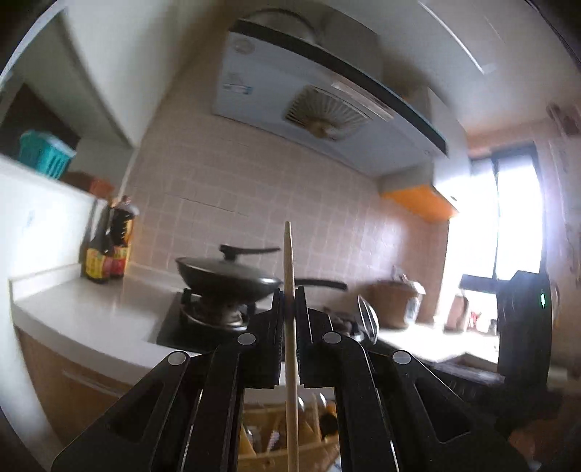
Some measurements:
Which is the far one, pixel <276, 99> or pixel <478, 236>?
pixel <478, 236>
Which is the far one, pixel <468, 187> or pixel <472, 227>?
pixel <472, 227>
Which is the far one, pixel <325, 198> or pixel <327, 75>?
pixel <325, 198>
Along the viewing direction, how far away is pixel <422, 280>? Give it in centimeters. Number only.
133.7
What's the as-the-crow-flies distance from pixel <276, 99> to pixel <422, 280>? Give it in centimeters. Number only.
139.9
